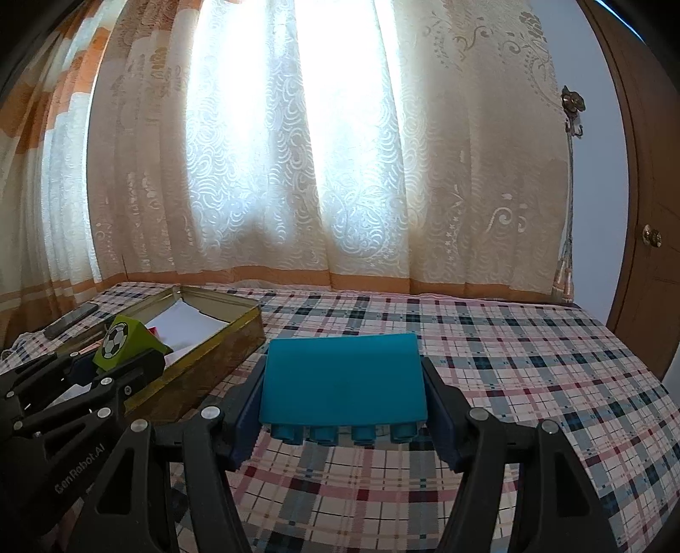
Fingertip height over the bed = 10 centimeters
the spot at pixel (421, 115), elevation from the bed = 32 centimeters
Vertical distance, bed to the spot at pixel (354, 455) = 0 centimeters
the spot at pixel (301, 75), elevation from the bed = 40 centimeters
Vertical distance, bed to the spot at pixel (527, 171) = 24 centimeters
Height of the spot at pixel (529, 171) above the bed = 24 centimeters
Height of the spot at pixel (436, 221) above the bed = 13 centimeters
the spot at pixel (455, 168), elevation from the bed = 23 centimeters
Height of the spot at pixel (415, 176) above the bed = 21 centimeters
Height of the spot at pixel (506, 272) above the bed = 5 centimeters
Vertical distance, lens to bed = 18 centimeters
